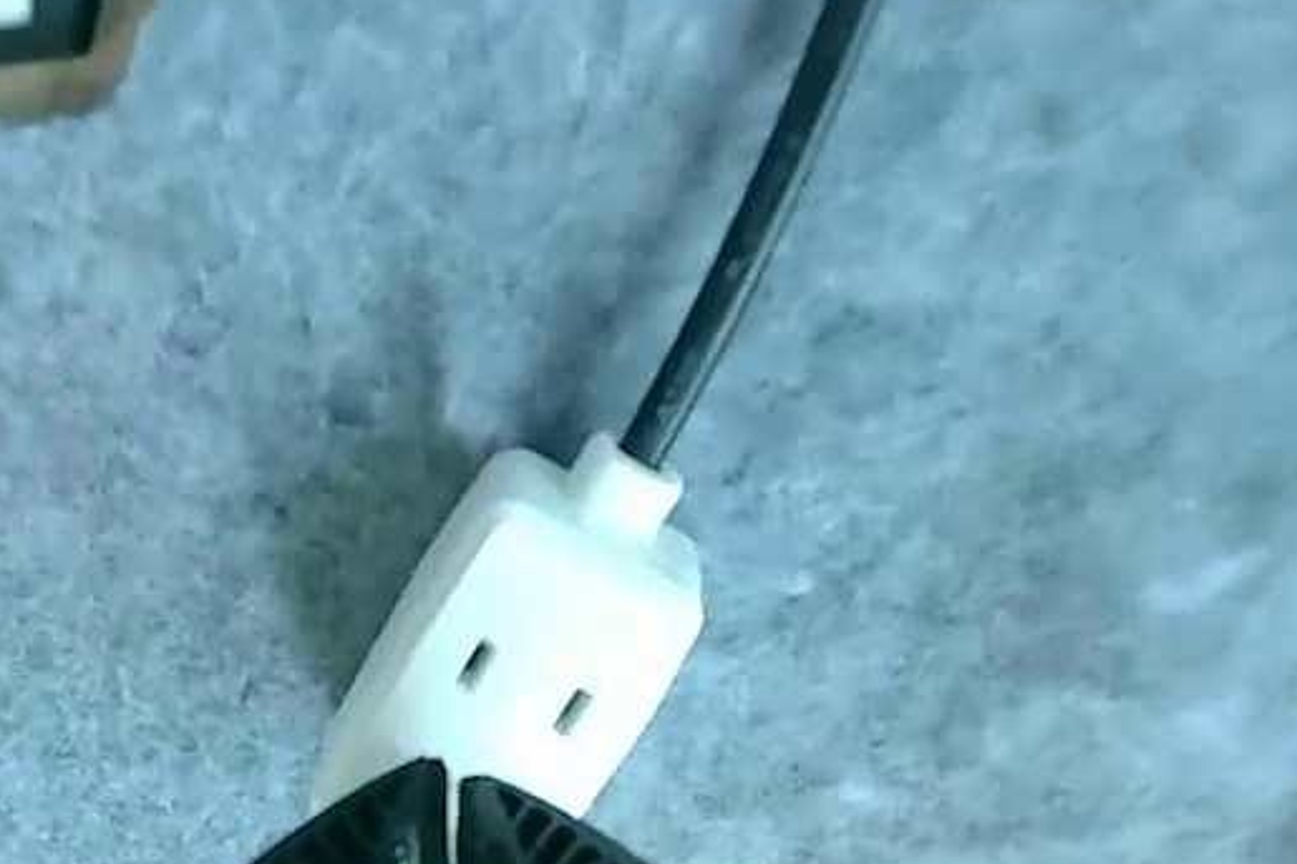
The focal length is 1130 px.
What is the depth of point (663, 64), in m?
0.118
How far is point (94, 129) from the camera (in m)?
0.121
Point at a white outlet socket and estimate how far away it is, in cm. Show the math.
Location: (517, 630)
Edges: (403, 588), (643, 727)
Apparent size = sqrt((643 - 403)**2 + (727 - 588)**2) = 277 px
Actual size ~ 3.2 cm
Distance from the camera = focal length * actual size / apparent size = 1130 * 3.2 / 277 = 13.1 cm
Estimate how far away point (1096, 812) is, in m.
0.154
